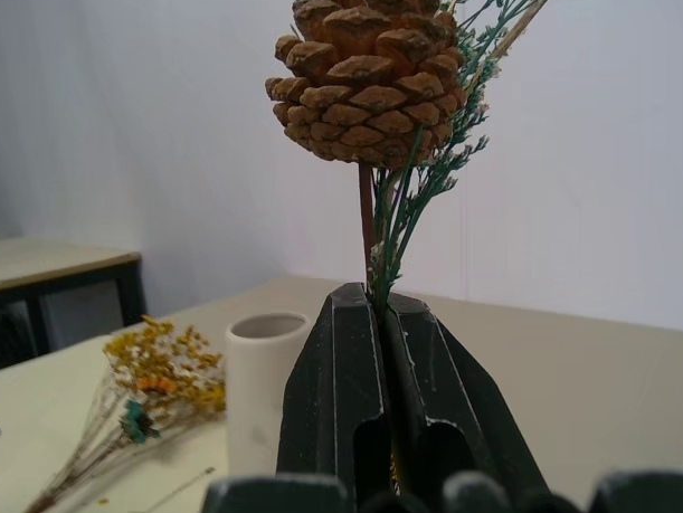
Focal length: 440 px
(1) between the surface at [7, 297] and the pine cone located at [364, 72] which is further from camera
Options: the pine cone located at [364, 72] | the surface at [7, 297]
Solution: the surface at [7, 297]
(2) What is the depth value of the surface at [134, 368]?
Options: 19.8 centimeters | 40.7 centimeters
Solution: 40.7 centimeters
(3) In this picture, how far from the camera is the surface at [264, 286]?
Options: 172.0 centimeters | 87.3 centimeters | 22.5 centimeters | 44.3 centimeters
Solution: 87.3 centimeters
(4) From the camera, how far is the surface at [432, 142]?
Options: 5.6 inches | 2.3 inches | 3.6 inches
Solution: 3.6 inches
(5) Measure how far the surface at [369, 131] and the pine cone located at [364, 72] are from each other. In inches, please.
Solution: 0.4 inches
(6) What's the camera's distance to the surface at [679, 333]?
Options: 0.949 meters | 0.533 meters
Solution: 0.533 meters
